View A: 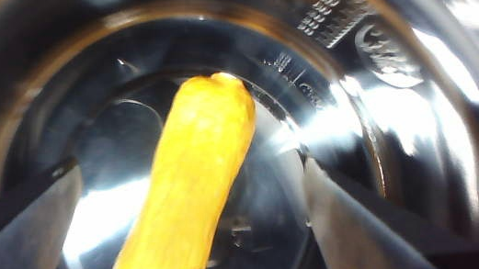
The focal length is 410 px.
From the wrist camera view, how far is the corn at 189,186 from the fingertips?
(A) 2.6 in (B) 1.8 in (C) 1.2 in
(C) 1.2 in
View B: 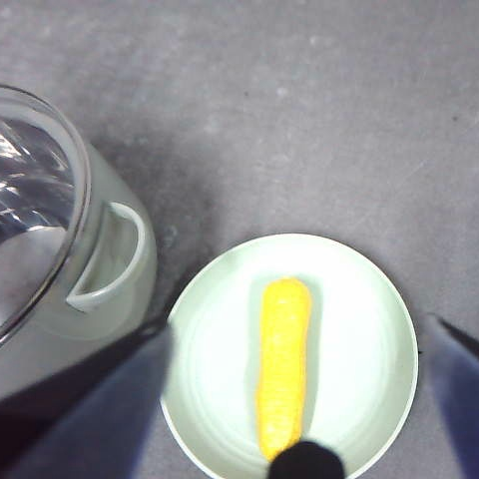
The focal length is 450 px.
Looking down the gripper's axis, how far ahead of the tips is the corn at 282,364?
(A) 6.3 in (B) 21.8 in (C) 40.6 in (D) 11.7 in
(A) 6.3 in
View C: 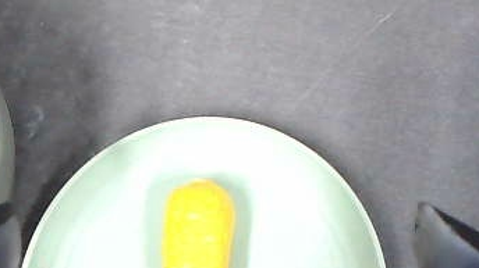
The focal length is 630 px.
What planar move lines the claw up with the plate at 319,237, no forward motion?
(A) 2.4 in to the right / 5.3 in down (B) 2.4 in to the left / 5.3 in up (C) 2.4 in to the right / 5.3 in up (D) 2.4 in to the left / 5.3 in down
(A) 2.4 in to the right / 5.3 in down
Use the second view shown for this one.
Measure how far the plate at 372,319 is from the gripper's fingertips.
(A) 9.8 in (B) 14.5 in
(A) 9.8 in
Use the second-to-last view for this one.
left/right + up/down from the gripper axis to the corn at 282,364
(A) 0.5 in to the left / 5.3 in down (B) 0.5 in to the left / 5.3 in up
(A) 0.5 in to the left / 5.3 in down
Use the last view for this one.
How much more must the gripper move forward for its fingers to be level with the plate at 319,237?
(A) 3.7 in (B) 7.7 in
(B) 7.7 in
